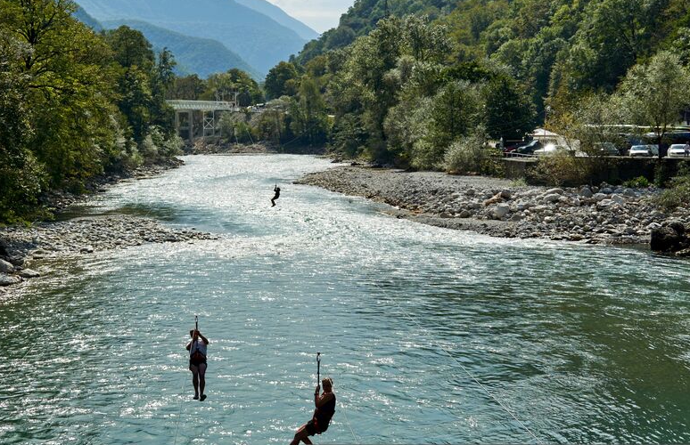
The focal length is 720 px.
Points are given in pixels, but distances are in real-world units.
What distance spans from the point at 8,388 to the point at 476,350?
14520 millimetres

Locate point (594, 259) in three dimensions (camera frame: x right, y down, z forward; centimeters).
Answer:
(1322, 200, 4047)

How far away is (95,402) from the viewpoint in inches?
711

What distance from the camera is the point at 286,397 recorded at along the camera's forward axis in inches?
744

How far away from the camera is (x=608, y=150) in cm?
6306

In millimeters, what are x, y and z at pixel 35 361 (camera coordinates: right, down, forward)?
(-9429, 4253, 20931)

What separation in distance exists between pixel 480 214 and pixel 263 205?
61.6 feet

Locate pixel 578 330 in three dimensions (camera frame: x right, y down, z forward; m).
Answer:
(8.26, 3.90, 26.95)

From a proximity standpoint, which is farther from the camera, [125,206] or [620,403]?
[125,206]

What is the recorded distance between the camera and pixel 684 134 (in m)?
69.3

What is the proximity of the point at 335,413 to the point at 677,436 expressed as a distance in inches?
316

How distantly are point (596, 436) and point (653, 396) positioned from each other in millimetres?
3692

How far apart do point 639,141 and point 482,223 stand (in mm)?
24106

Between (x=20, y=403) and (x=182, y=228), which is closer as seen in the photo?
(x=20, y=403)

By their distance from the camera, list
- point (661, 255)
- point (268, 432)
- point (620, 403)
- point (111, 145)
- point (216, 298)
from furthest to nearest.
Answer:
point (111, 145)
point (661, 255)
point (216, 298)
point (620, 403)
point (268, 432)

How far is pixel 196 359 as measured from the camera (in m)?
16.9

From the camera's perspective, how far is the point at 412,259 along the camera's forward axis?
131ft

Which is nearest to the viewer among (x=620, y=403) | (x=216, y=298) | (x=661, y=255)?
(x=620, y=403)

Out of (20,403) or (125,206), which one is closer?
(20,403)

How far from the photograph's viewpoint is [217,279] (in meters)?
33.1

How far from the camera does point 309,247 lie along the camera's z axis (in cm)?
4288

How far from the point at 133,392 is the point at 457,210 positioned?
4206 cm

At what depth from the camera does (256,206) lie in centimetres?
6171
